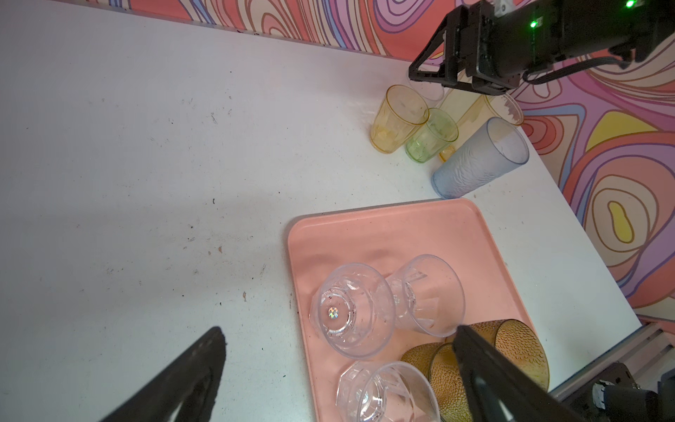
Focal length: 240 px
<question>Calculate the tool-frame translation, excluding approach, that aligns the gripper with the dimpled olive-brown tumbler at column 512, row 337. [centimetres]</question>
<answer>right: 19.6 centimetres and down: 15.6 centimetres</answer>
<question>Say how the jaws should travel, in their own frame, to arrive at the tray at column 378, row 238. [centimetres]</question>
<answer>right: 6.3 centimetres, down: 12.3 centimetres and forward: 25.3 centimetres</answer>
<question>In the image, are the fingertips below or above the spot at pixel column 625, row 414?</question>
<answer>above</answer>
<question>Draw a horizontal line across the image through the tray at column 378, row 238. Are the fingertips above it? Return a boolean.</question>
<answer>false</answer>
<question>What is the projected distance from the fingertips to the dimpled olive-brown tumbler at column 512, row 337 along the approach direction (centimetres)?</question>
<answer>11.4 centimetres</answer>
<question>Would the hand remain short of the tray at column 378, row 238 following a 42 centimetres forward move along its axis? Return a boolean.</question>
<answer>false</answer>
